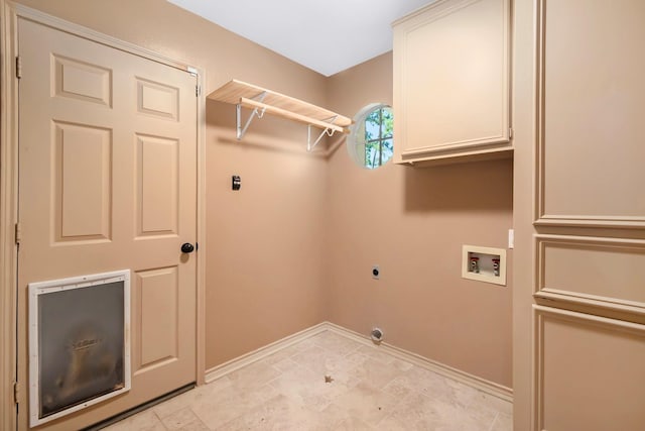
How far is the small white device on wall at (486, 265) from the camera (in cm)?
208.0
